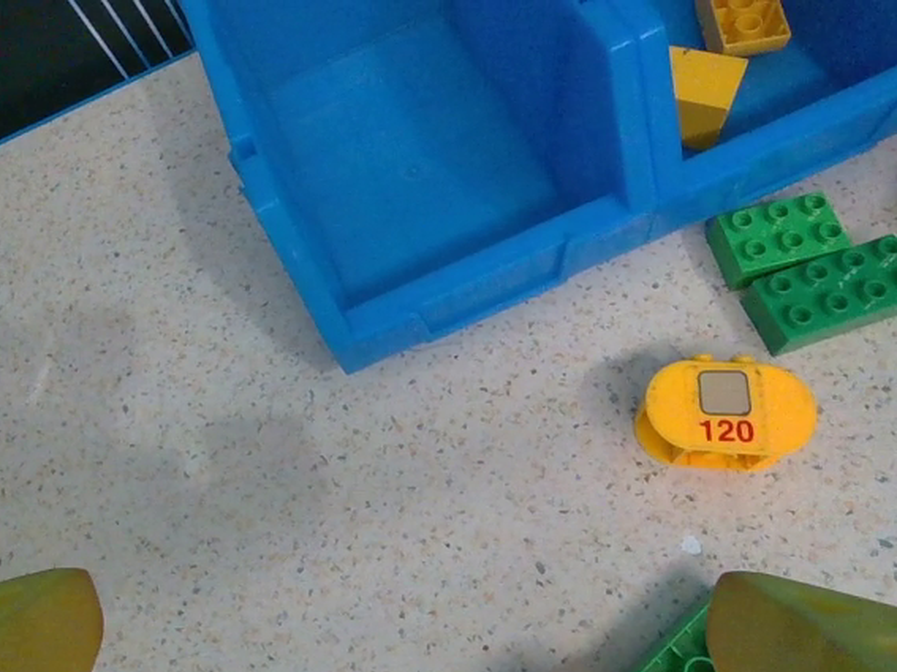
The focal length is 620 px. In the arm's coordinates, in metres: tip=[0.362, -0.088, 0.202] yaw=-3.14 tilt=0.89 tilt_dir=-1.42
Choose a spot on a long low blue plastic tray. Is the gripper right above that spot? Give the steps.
Long low blue plastic tray: at (442, 157)
Going straight down, the gripper lands at: (479, 627)
Gap right in the image ~ -0.010 m
Gap up in the image ~ 0.250 m
Image right, in the arm's axes = (cos(yaw), sin(yaw)) = (cos(-3.14), sin(-3.14)) = (-1.000, -0.002)
Image up, in the arm's axes = (-sin(yaw), cos(yaw)) = (0.002, -1.000)
Move = gap right * image right + gap up * image up = -0.010 * (-1.000, -0.002) + 0.250 * (0.002, -1.000) = (0.011, -0.250) m
Goal = tip + move = (0.362, -0.088) + (0.011, -0.250) = (0.373, -0.338) m
Distance to move = sqrt(0.011**2 + (-0.250)**2) = 0.250 m
Lined up (within 0.02 m)? 0.250 >= 0.02, so no
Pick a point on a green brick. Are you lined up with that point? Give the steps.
Green brick: at (821, 299)
Going straight down, the gripper lands at: (479, 627)
Gap right in the image ~ 0.155 m
Gap up in the image ~ 0.133 m
Image right, in the arm's axes = (cos(yaw), sin(yaw)) = (cos(-3.14), sin(-3.14)) = (-1.000, -0.002)
Image up, in the arm's axes = (-sin(yaw), cos(yaw)) = (0.002, -1.000)
Move = gap right * image right + gap up * image up = 0.155 * (-1.000, -0.002) + 0.133 * (0.002, -1.000) = (-0.155, -0.133) m
Goal = tip + move = (0.362, -0.088) + (-0.155, -0.133) = (0.207, -0.221) m
Distance to move = sqrt((-0.155)**2 + (-0.133)**2) = 0.204 m
Lined up (within 0.02 m)? 0.204 >= 0.02, so no
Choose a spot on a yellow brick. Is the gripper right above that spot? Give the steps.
Yellow brick: at (704, 78)
Going straight down, the gripper lands at: (479, 627)
Gap right in the image ~ 0.123 m
Gap up in the image ~ 0.249 m
Image right, in the arm's axes = (cos(yaw), sin(yaw)) = (cos(-3.14), sin(-3.14)) = (-1.000, -0.002)
Image up, in the arm's axes = (-sin(yaw), cos(yaw)) = (0.002, -1.000)
Move = gap right * image right + gap up * image up = 0.123 * (-1.000, -0.002) + 0.249 * (0.002, -1.000) = (-0.123, -0.249) m
Goal = tip + move = (0.362, -0.088) + (-0.123, -0.249) = (0.239, -0.337) m
Distance to move = sqrt((-0.123)**2 + (-0.249)**2) = 0.278 m
Lined up (within 0.02 m)? 0.278 >= 0.02, so no
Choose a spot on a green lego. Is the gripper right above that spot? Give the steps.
Green lego: at (764, 237)
Going straight down, the gripper lands at: (479, 627)
Gap right in the image ~ 0.139 m
Gap up in the image ~ 0.167 m
Image right, in the arm's axes = (cos(yaw), sin(yaw)) = (cos(-3.14), sin(-3.14)) = (-1.000, -0.002)
Image up, in the arm's axes = (-sin(yaw), cos(yaw)) = (0.002, -1.000)
Move = gap right * image right + gap up * image up = 0.139 * (-1.000, -0.002) + 0.167 * (0.002, -1.000) = (-0.139, -0.167) m
Goal = tip + move = (0.362, -0.088) + (-0.139, -0.167) = (0.223, -0.255) m
Distance to move = sqrt((-0.139)**2 + (-0.167)**2) = 0.217 m
Lined up (within 0.02 m)? 0.217 >= 0.02, so no
